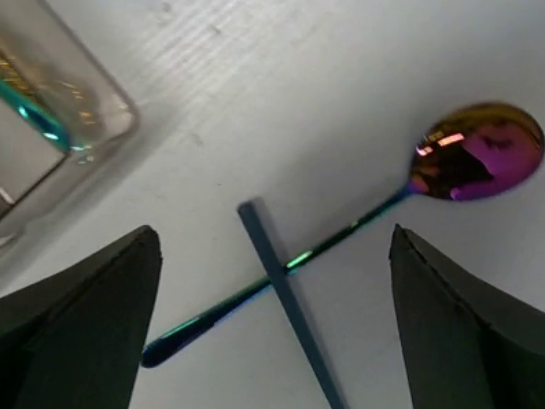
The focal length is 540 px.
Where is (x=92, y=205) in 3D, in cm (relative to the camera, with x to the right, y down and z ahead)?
(-8.2, 0.0, 25.1)

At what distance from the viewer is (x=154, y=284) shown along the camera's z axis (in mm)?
148

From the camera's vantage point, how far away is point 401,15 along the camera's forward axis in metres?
0.210

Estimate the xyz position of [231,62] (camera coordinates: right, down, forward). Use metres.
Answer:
(-0.017, -0.060, 0.225)

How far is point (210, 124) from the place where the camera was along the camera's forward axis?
0.233 m

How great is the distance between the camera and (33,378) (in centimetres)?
8.1

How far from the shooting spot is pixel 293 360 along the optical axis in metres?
0.260

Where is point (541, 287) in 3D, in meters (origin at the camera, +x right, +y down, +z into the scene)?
(0.119, 0.037, 0.234)

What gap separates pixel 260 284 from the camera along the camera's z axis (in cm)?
25.1

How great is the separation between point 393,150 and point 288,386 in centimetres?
12.5

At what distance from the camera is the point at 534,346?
0.231 ft

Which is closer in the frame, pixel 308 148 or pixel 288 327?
pixel 308 148

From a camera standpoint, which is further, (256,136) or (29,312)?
(256,136)

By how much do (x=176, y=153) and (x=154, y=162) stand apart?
0.011 m

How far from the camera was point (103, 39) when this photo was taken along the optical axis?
22.9cm

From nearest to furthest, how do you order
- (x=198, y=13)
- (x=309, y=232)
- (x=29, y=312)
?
(x=29, y=312) → (x=198, y=13) → (x=309, y=232)

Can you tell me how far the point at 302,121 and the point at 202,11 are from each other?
0.201ft

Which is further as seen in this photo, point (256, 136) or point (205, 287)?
point (205, 287)

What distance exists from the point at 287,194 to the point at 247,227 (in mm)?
24

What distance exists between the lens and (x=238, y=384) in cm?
26.8

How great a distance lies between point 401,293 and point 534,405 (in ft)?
0.263

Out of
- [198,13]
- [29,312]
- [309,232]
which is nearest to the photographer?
[29,312]

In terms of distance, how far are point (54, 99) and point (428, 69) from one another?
0.521ft
